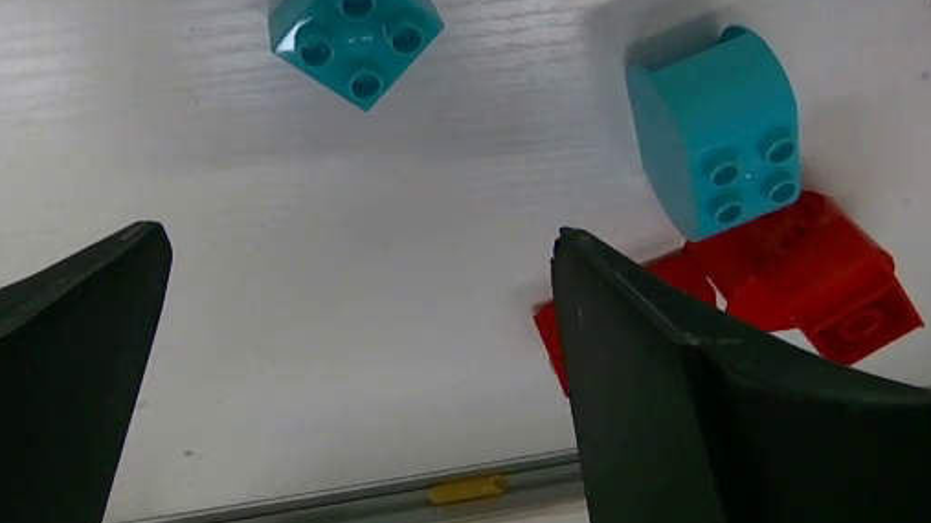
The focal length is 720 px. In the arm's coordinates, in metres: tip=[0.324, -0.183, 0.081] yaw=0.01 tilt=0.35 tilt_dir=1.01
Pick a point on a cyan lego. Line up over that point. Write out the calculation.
Cyan lego: at (715, 112)
Spot straight below the gripper: (312, 86)
Offset right in the picture ≈ 0.103 m
Offset up in the picture ≈ 0.002 m
Picture right, in the arm's axes = (cos(yaw), sin(yaw)) = (cos(0.01), sin(0.01)) = (1.000, 0.010)
Picture up, in the arm's axes = (-sin(yaw), cos(yaw)) = (-0.010, 1.000)
Move = offset right × picture right + offset up × picture up = 0.103 × (1.000, 0.010) + 0.002 × (-0.010, 1.000) = (0.103, 0.003) m
Goal = tip + move = (0.324, -0.183) + (0.103, 0.003) = (0.427, -0.180) m
Distance to move = √(0.103² + 0.003²) = 0.103 m
Lined up before the move (within 0.02 m)? 0.103 ≥ 0.02, so no
